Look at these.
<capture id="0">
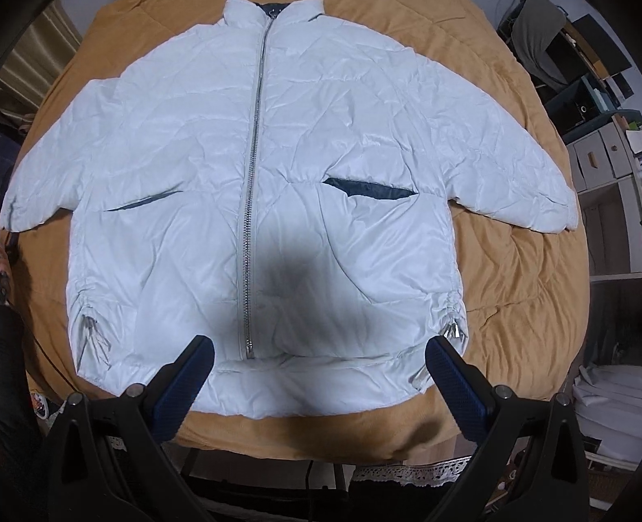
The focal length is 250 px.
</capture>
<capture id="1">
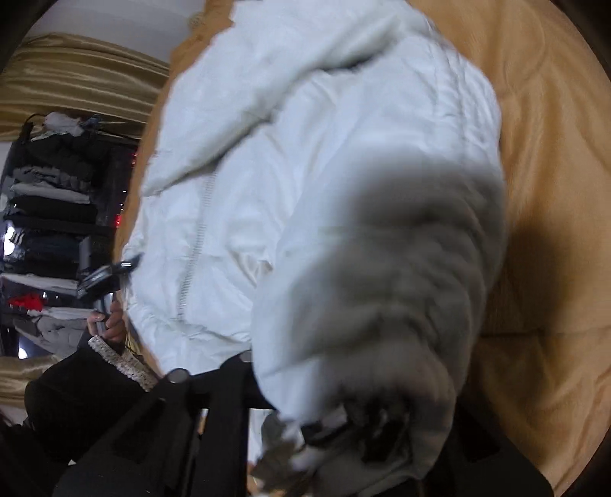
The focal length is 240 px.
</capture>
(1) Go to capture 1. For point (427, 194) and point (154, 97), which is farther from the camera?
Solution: Point (154, 97) is farther.
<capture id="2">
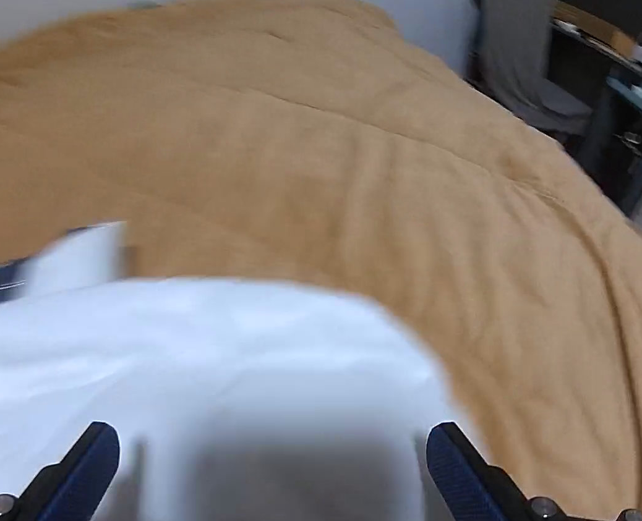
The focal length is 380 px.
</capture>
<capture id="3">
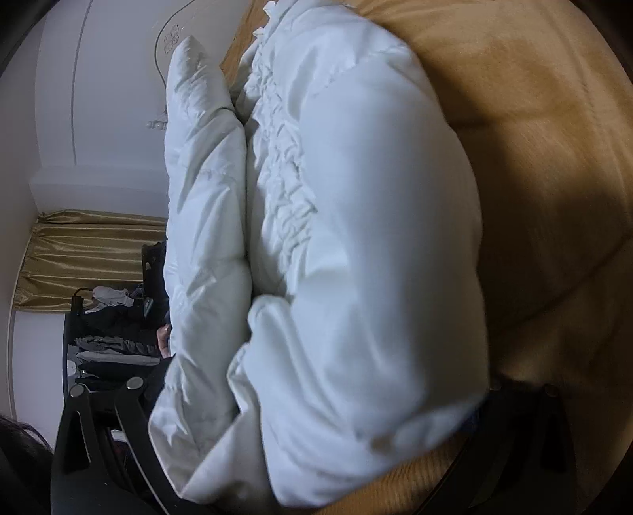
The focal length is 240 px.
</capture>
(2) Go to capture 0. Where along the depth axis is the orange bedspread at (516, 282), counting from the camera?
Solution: Approximately 0.361 metres.
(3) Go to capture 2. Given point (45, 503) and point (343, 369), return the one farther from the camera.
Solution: That's point (343, 369).
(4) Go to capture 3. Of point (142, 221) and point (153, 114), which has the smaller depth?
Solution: Point (153, 114) is the nearer one.
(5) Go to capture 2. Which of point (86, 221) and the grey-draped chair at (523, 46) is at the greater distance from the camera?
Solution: My answer is the grey-draped chair at (523, 46).
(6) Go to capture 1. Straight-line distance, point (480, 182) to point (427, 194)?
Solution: ~0.033 metres
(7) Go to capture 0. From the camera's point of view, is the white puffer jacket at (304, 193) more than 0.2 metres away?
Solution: Yes
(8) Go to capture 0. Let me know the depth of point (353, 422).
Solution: 0.269 metres, roughly.
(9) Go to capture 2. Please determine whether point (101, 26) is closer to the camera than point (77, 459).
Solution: No
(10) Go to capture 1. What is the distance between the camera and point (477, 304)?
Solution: I'd say 0.075 metres.
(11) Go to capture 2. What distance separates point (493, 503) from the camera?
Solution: Roughly 0.064 metres.
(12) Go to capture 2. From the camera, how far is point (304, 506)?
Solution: It's roughly 0.103 metres from the lens.
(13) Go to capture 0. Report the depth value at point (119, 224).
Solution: About 0.259 metres.
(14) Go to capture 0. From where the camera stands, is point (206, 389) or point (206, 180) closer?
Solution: The nearer one is point (206, 389).
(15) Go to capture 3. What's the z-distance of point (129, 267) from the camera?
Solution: Around 1.459 metres.
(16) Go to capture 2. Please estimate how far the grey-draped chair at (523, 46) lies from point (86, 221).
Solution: It comes to 1.429 metres.
